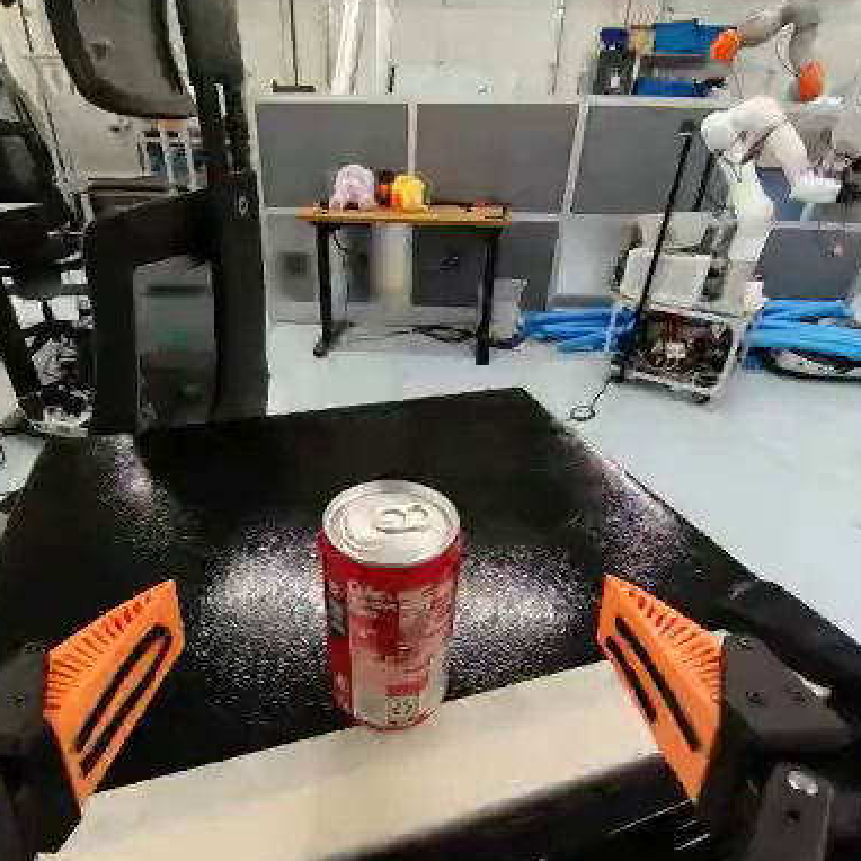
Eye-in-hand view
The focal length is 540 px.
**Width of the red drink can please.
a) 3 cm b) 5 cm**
b)

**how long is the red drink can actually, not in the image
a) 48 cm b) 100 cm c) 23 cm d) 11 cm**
d)

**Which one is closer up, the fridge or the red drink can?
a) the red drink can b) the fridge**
a)

